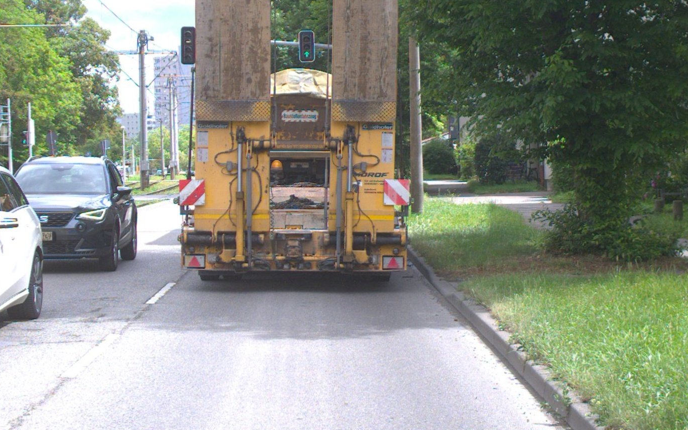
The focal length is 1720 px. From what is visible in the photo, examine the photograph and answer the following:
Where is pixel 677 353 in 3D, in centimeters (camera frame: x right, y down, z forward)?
(205, 85, 1061)

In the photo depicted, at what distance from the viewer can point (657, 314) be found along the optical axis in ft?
44.7

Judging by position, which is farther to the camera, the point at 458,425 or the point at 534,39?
the point at 534,39

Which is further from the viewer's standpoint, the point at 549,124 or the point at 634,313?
the point at 549,124

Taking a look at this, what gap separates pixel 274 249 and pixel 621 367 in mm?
8614

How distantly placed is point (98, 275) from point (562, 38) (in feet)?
22.7

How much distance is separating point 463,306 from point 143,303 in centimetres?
341

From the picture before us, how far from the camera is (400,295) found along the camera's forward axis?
19388 millimetres

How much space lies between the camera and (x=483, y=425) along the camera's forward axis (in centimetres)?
1000

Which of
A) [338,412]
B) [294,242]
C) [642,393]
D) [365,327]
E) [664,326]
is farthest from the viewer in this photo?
[294,242]

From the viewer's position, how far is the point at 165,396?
11.2 meters

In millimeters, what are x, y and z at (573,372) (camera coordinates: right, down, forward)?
(1414, 966, 10659)

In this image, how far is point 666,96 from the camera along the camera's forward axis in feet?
67.9

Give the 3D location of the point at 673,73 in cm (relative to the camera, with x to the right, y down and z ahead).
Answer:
(399, -170, 2090)

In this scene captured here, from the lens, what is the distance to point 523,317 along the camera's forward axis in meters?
14.1

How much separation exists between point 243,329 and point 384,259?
11.6ft

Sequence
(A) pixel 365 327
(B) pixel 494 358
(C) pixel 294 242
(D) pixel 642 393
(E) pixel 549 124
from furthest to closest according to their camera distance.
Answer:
(E) pixel 549 124 → (C) pixel 294 242 → (A) pixel 365 327 → (B) pixel 494 358 → (D) pixel 642 393

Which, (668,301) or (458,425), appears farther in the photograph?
(668,301)

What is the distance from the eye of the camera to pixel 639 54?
19626mm

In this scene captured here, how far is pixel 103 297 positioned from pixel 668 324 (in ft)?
28.0

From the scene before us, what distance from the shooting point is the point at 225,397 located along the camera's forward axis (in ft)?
36.7

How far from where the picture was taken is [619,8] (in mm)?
19751

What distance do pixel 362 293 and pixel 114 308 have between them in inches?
136
